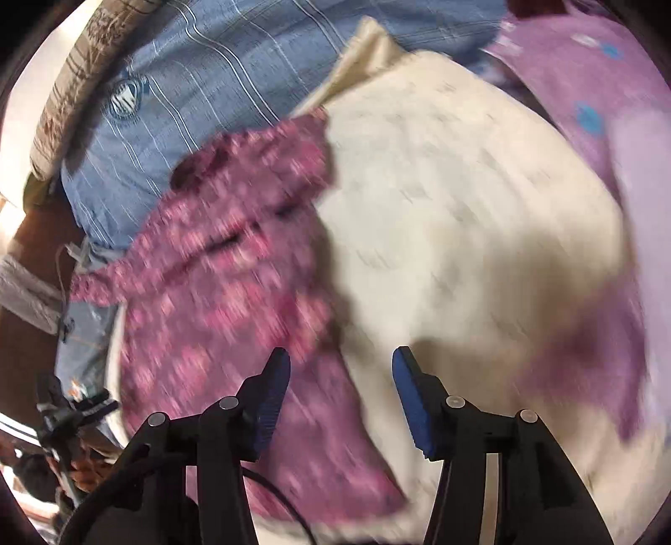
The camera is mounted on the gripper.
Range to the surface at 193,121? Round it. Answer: 0.34m
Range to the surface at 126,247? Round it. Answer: 0.60m
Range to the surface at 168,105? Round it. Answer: 0.31m
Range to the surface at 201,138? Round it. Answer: 0.37m
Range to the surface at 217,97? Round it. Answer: 0.31m
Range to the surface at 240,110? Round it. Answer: 0.32m
